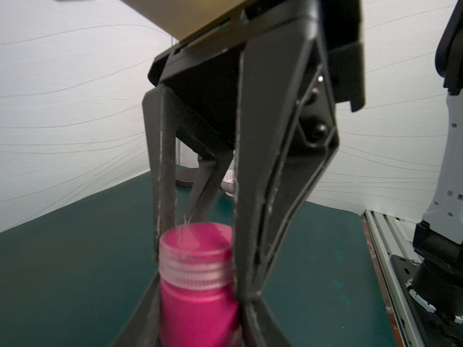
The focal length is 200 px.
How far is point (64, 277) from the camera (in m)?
0.34
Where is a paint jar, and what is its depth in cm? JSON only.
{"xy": [197, 303], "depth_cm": 6.7}
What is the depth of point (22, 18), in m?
0.39
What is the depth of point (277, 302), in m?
0.32
